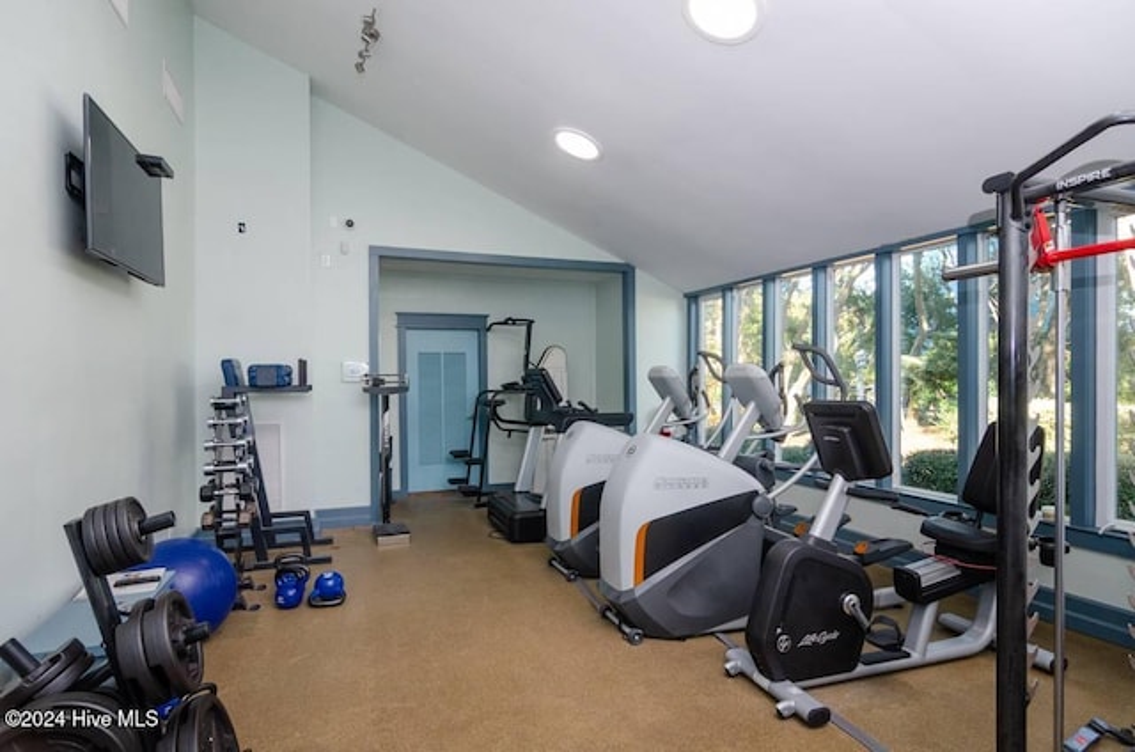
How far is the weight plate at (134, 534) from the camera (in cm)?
155.4
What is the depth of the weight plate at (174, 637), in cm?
149.0
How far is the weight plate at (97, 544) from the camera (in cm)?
152.2
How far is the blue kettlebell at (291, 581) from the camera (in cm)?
344.3
